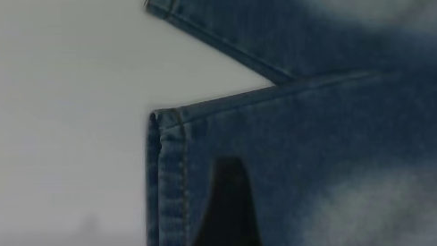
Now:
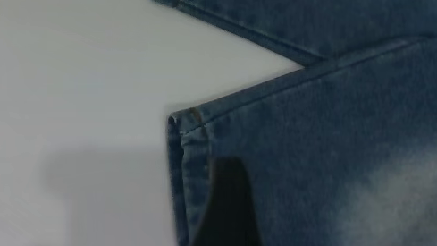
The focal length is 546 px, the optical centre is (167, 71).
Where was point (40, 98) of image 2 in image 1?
[26, 88]
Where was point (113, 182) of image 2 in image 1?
[87, 173]
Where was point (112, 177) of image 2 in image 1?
[86, 169]
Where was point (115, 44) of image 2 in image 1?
[104, 48]
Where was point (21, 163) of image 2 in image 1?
[0, 145]
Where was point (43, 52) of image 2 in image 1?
[34, 46]
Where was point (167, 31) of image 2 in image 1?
[153, 43]
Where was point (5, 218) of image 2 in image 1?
out of view
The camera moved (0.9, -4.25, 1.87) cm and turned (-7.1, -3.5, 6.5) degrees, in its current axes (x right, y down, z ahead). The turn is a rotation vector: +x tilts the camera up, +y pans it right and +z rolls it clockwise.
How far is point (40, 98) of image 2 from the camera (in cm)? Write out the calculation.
Same point in image 1: (26, 88)
Lens distortion: small
Without the rotation = (26, 88) rotated by (7.1, 3.5, -6.5) degrees = (60, 34)
Shift in y = 34 - 98 = -64 px
Pixels from centre = 34 - 71 = -37 px
Depth = (focal length * move down - pixels from centre * move ahead) / shift = (546 * (-4.25) - (-37) * 1.87) / (-64) = (-2320.5 - (-69.19)) / (-64) = -2251.31 / (-64) = 35.2 cm
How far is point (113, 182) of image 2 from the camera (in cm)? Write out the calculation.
Same point in image 1: (87, 173)
Lens distortion: small
Without the rotation = (87, 173) rotated by (7.1, 3.5, -6.5) degrees = (130, 110)
Shift in y = 110 - 182 = -72 px
Pixels from centre = 110 - 71 = 39 px
Depth = (focal length * move down - pixels from centre * move ahead) / shift = (546 * (-4.25) - 39 * 1.87) / (-72) = (-2320.5 - 72.93) / (-72) = -2393.43 / (-72) = 33.2 cm
